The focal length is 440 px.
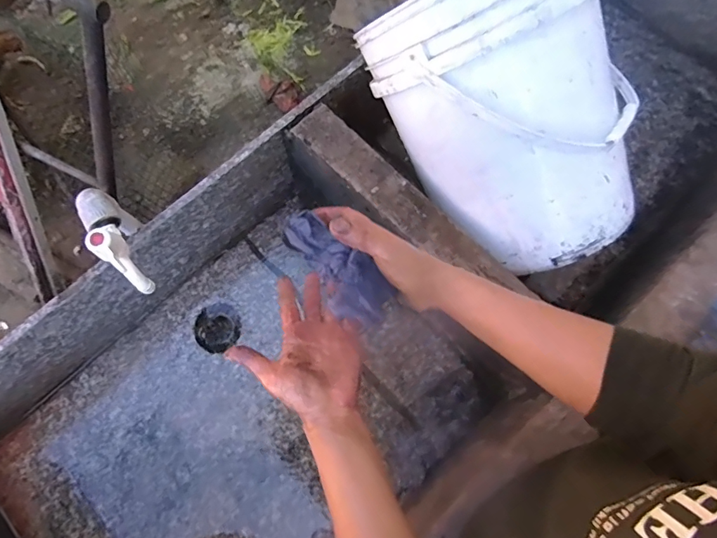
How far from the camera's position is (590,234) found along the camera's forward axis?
1.939ft

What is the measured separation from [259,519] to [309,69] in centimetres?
172.0

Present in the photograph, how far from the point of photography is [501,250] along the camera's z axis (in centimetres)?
61.8

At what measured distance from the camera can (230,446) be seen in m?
0.72

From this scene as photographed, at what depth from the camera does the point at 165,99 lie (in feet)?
5.74

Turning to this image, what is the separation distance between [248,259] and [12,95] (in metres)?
1.50

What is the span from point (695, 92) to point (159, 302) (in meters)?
1.14

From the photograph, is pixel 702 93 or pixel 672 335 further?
pixel 702 93

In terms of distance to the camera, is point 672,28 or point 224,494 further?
point 672,28

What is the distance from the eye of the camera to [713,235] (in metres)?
0.61

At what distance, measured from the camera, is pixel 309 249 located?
404 millimetres

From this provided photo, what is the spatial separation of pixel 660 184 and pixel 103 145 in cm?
123.8

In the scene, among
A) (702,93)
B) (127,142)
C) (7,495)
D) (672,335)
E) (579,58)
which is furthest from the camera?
(127,142)

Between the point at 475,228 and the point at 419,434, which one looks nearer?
the point at 475,228

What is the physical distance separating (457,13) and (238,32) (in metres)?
1.70

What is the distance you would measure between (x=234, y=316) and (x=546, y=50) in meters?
0.61

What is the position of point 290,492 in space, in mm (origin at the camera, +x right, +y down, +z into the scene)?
(-112, 360, 706)

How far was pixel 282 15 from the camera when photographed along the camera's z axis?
190.7 cm

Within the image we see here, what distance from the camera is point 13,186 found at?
1226 millimetres

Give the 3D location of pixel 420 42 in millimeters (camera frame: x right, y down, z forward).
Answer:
(68, -252, 494)

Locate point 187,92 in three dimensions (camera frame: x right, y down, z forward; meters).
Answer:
(-0.701, -0.718, 1.764)

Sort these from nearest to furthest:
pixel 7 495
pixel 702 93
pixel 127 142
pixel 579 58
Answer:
pixel 579 58, pixel 7 495, pixel 702 93, pixel 127 142

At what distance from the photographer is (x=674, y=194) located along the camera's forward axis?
2.874ft
